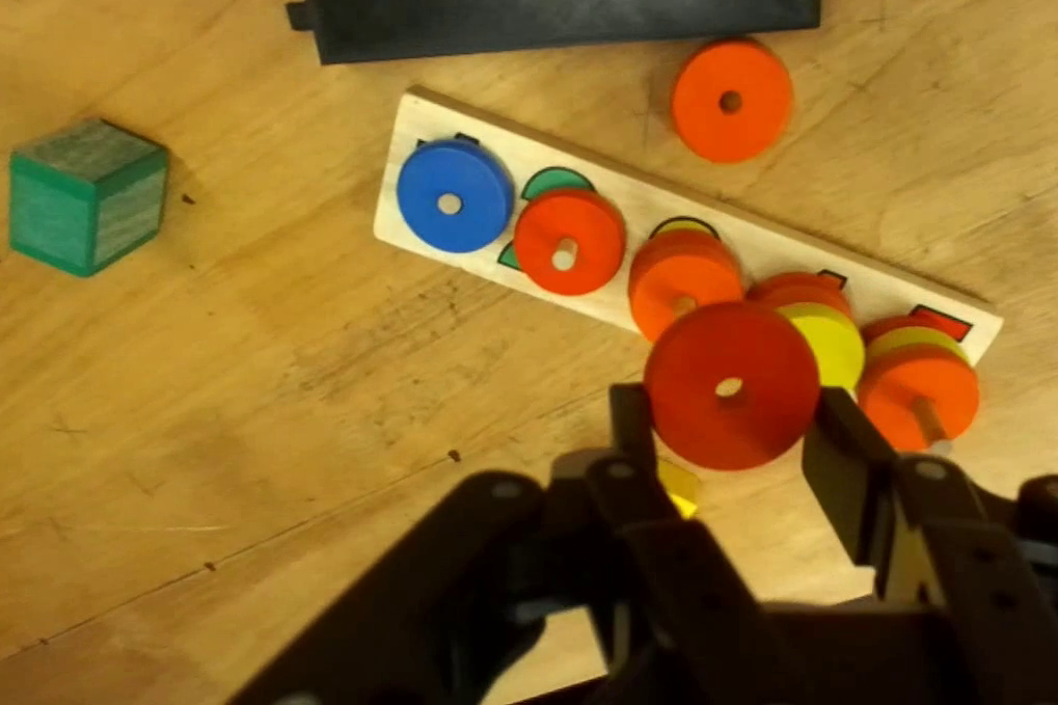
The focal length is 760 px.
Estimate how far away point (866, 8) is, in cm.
22.9
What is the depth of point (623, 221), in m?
0.26
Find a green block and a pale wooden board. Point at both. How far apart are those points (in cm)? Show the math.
Green block: pixel (88, 171), depth: about 23.9 cm
Pale wooden board: pixel (887, 291), depth: about 26.2 cm
Difference in the image plane: about 26.2 cm
Depth difference = 26.2 - 23.9 = 2.3 cm
Distance = sqrt(difference in the image plane^2 + depth difference^2) = sqrt(26.2^2 + 2.3^2) = 26.3 cm
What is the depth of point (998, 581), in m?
0.09
